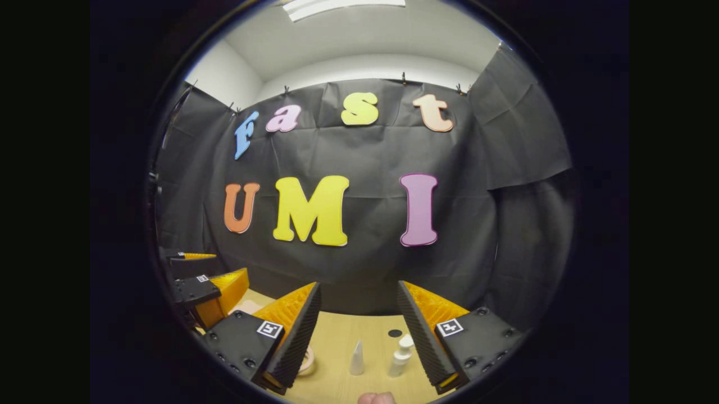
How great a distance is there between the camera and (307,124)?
2.828 feet

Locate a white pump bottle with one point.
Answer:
(401, 356)

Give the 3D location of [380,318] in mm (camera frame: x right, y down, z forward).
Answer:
(114, 536, 755)

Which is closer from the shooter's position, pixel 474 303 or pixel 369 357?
pixel 369 357

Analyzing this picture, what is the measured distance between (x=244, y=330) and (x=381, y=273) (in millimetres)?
741

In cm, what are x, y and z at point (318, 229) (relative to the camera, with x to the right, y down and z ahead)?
(-16.4, 4.9, 80.0)

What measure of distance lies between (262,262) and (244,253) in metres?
0.153

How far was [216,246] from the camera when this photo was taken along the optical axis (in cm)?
97.7

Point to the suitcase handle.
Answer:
(307, 361)

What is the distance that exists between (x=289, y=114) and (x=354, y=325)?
1325 millimetres

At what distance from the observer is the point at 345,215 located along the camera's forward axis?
0.782 m

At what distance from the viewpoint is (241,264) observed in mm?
905

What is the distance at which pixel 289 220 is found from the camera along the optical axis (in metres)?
0.830

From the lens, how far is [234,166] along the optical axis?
3.173 ft

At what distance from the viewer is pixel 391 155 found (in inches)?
30.47

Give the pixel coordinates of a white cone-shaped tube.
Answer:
[358,359]

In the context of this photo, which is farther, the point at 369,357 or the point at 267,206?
the point at 267,206

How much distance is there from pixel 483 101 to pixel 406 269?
120.4cm

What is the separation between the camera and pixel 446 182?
0.735m
